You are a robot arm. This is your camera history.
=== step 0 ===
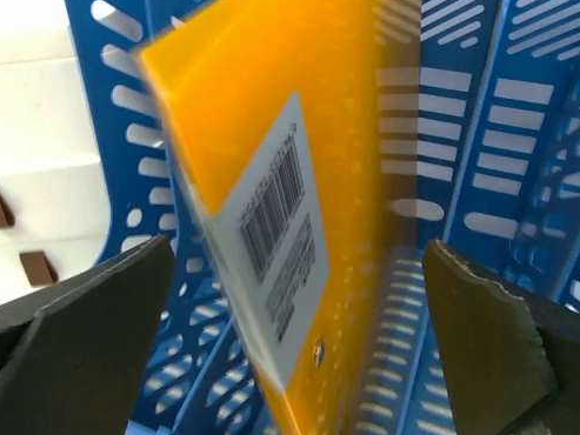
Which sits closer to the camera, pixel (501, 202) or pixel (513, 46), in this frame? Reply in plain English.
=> I'd say pixel (513, 46).
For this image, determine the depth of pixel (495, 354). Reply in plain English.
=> 89 mm.
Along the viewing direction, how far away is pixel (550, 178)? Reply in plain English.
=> Approximately 274 mm.
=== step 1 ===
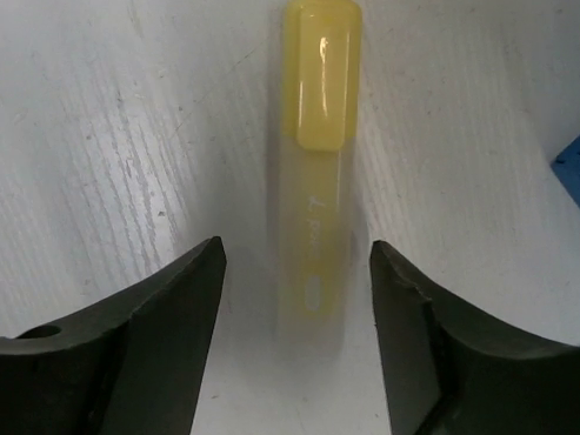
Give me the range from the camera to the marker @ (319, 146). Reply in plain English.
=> It's 134 mm away.
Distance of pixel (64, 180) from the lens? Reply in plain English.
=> Roughly 150 mm from the viewpoint.
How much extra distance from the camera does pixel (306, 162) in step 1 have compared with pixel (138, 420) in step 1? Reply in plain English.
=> Pixel (306, 162) in step 1 sits 59 mm further back.
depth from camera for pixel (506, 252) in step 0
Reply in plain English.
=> Somewhere near 380 mm.
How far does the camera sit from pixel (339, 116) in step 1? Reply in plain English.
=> It's 132 mm away.
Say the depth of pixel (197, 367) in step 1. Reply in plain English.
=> Roughly 124 mm.
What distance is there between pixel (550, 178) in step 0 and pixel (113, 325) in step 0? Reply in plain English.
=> Estimated: 264 mm.
